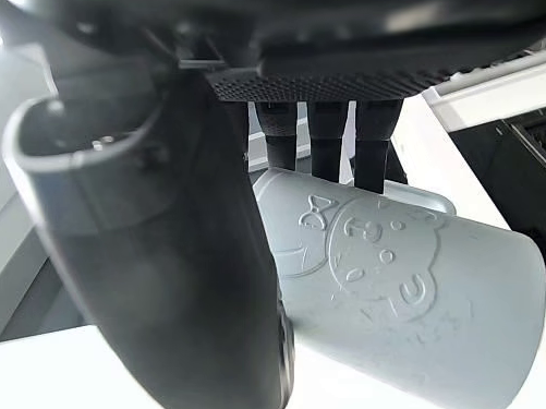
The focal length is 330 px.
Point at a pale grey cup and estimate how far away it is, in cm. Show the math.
Position in the image: (412, 302)
Edge pixels: (363, 372), (415, 205)
Span in the image = sqrt((415 - 363)^2 + (372 - 205)^2) = 175 px
Real span ≈ 5.4 cm
Depth = focal length * real span / span in the image = 330 * 5.4 / 175 = 10.2 cm
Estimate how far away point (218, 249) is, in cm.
5.5
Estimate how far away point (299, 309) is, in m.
0.098
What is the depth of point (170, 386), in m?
0.061
